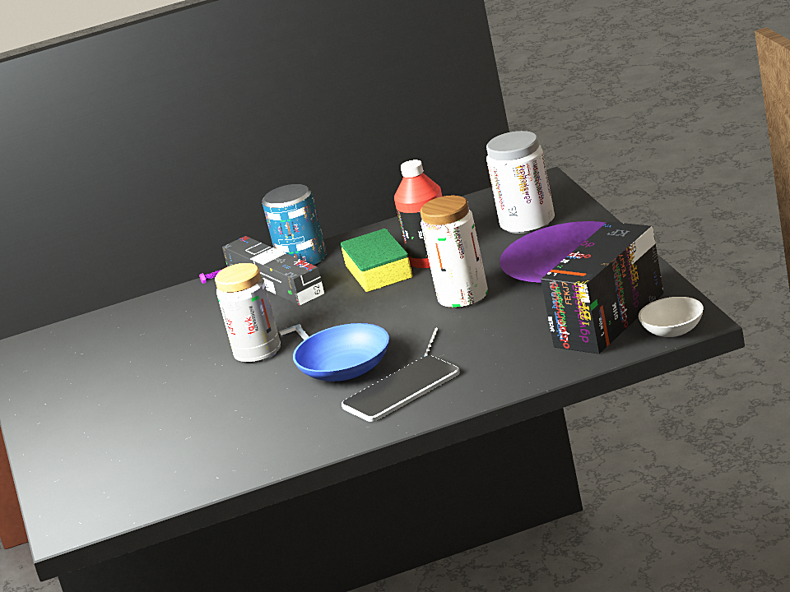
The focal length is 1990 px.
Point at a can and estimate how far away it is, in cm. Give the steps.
Position in the image: (295, 223)
Endpoints: (284, 185), (302, 260)
Size in the image = √((302 − 284)² + (260 − 185)²) = 77 px
True size ≈ 11.3 cm
Depth = focal length × true size / size in the image = 1990 × 11.3 / 77 = 292.0 cm
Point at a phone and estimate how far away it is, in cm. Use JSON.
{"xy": [400, 388], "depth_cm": 250.4}
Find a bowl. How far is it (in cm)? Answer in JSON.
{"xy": [671, 316], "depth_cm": 253.1}
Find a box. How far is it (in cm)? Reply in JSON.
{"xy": [277, 270], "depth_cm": 282.1}
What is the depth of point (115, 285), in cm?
322.2
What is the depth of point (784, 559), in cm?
337.7
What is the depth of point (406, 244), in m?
2.832
